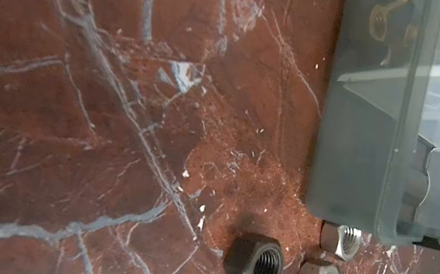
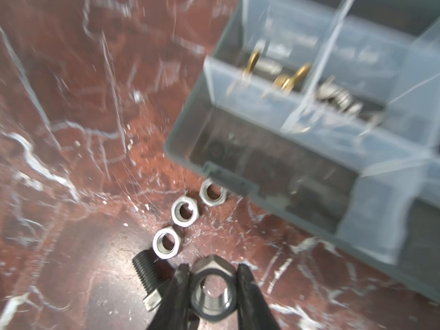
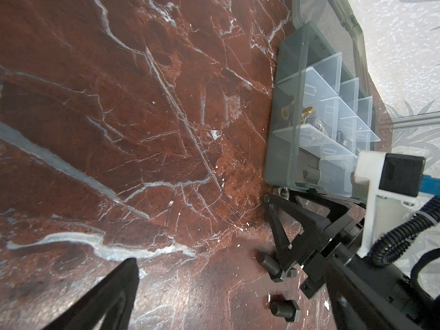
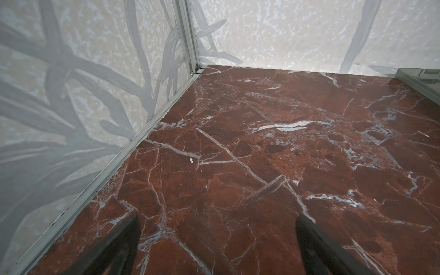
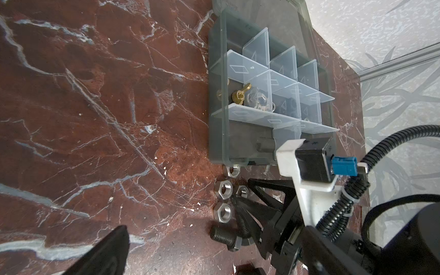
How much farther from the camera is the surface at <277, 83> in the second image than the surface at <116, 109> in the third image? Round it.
1 in
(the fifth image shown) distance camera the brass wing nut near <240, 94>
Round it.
~11 in
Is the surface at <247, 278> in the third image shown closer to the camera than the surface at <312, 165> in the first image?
no
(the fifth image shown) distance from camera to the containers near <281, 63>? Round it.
~13 in
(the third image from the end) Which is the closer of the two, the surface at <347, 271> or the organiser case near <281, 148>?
the surface at <347, 271>
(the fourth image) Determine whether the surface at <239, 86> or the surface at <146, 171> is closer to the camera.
the surface at <146, 171>
